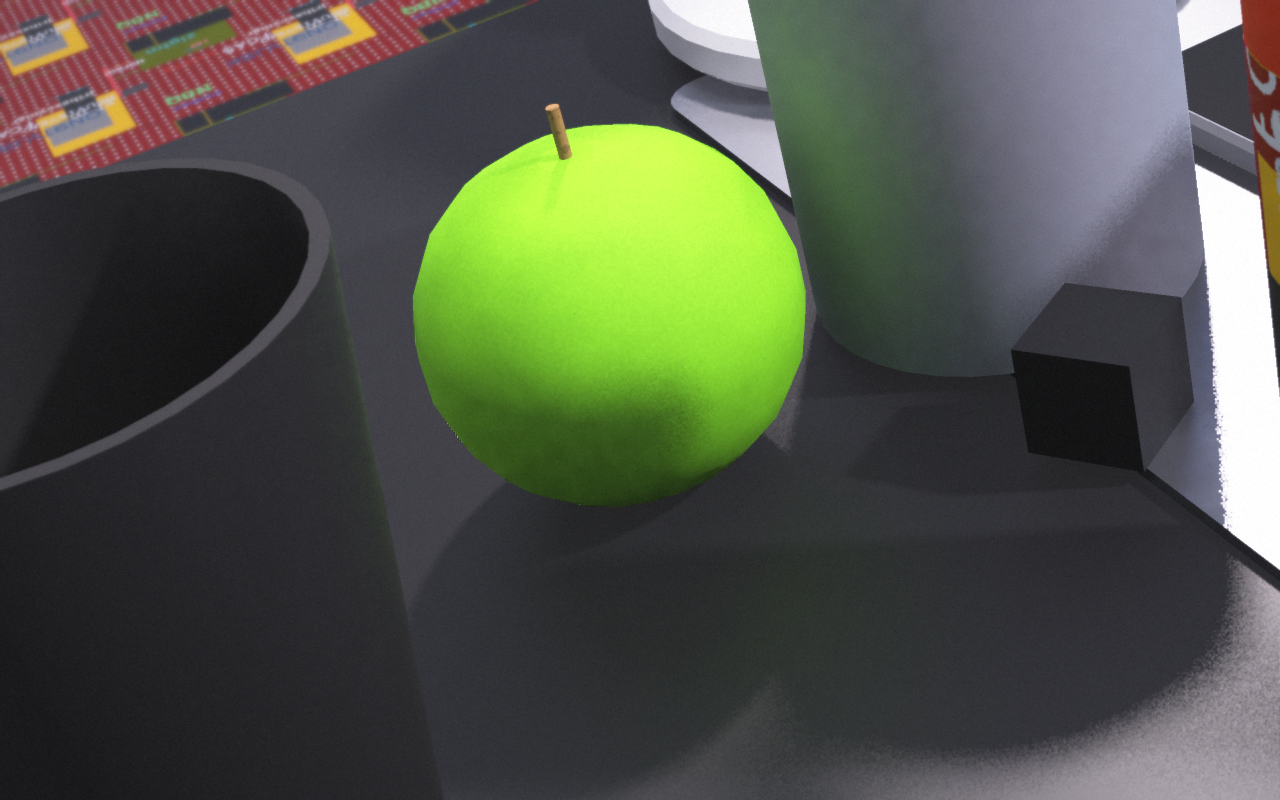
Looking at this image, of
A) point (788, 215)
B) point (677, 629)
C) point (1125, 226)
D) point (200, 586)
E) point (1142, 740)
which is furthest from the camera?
point (788, 215)

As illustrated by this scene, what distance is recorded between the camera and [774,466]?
1.481ft

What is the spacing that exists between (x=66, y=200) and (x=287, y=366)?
0.245ft

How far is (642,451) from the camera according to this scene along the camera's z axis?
1.374 feet

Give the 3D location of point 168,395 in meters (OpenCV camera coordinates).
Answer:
(-0.076, -0.001, 0.378)

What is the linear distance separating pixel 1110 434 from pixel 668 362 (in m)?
0.08

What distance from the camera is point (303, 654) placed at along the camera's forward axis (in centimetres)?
32.6

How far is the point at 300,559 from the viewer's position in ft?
1.05

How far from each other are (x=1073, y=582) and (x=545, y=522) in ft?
0.35

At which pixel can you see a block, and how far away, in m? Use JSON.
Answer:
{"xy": [1103, 376], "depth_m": 0.411}

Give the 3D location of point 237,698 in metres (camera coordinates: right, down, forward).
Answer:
(-0.055, 0.041, 0.321)

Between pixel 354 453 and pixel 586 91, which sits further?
pixel 586 91

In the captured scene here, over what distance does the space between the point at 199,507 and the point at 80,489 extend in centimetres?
1.7

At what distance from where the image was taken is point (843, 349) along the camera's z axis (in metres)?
0.48

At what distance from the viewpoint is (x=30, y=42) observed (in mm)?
3033

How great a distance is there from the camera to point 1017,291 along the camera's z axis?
0.44m

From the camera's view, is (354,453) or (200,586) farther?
(354,453)

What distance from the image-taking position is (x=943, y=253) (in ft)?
1.45
